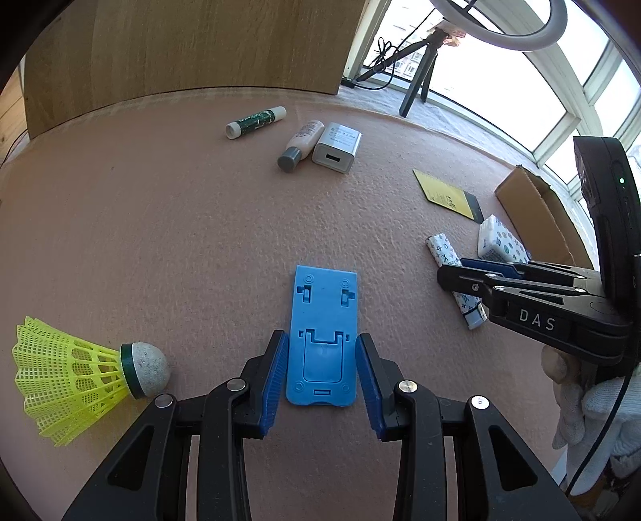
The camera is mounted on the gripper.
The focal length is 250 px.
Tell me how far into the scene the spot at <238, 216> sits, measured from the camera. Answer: 0.156 m
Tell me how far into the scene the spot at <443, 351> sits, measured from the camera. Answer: 0.150 m
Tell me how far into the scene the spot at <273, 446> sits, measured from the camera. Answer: 0.101 m
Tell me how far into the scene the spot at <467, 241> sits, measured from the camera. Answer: 0.213 m
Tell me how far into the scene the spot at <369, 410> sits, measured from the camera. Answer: 0.081 m
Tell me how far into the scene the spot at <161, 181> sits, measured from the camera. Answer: 0.153 m
